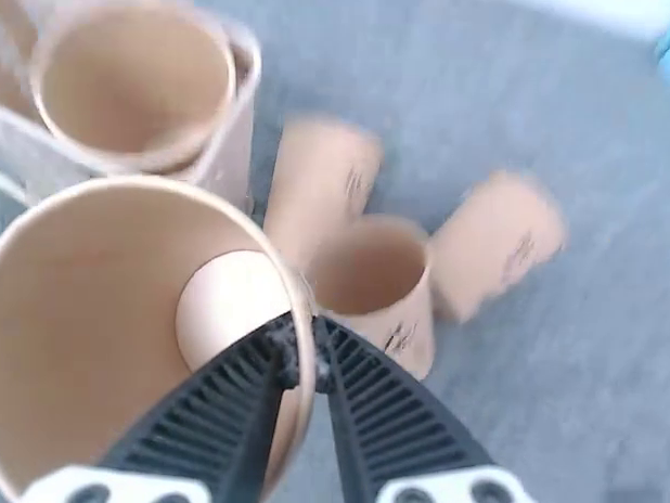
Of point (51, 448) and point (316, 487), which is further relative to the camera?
point (316, 487)

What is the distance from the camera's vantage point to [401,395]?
10.3 centimetres

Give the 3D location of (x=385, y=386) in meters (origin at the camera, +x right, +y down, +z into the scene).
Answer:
(0.011, 0.029, 0.105)

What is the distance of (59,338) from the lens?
0.491ft

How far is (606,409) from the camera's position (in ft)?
1.177

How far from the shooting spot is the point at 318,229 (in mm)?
299

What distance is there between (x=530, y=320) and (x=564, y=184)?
4.82 inches

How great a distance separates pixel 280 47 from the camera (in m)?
0.396

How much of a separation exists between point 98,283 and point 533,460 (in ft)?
1.020

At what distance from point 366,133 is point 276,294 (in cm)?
23.3

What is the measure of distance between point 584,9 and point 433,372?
0.378 metres

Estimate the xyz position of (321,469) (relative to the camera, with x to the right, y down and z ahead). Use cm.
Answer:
(-0.9, 14.0, 31.4)

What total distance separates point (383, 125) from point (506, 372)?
211mm

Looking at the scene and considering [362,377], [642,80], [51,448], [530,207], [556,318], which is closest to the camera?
[362,377]

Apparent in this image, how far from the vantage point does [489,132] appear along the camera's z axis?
0.407 metres

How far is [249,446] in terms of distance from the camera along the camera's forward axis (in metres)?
0.090

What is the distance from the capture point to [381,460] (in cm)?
8.5

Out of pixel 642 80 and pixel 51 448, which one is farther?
pixel 642 80

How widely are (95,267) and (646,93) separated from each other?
0.495 metres

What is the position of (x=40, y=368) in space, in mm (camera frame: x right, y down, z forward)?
(-85, 34, 143)

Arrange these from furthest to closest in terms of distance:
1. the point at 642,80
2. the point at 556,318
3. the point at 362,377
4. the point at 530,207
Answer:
the point at 642,80, the point at 556,318, the point at 530,207, the point at 362,377

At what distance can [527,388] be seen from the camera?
1.156 ft

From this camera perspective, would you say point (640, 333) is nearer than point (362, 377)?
No
